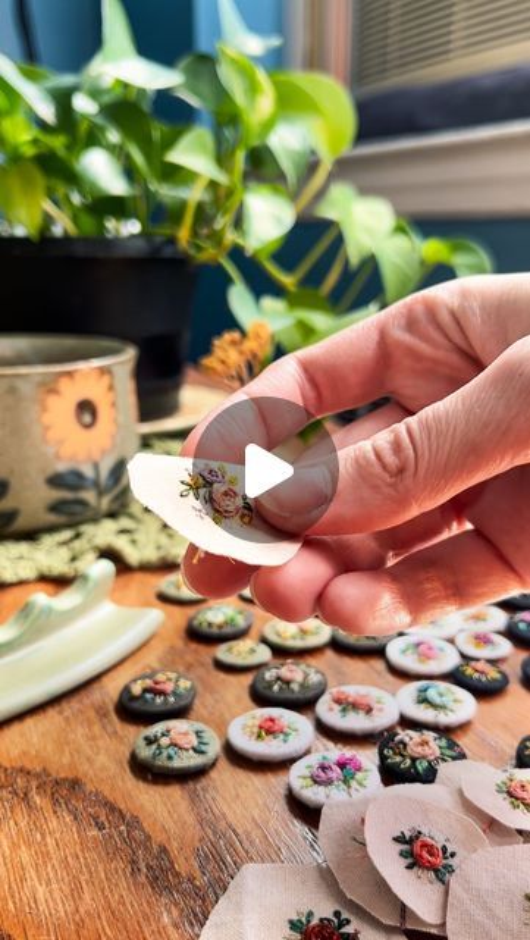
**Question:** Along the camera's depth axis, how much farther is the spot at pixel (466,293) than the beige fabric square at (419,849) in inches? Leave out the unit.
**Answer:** 2.1

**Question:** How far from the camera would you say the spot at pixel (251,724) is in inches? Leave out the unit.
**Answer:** 12.1

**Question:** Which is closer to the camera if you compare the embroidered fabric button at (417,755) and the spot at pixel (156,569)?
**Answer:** embroidered fabric button at (417,755)

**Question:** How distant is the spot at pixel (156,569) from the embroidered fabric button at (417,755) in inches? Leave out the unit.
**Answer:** 5.1

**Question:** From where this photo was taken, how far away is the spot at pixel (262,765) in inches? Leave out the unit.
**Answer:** 11.7

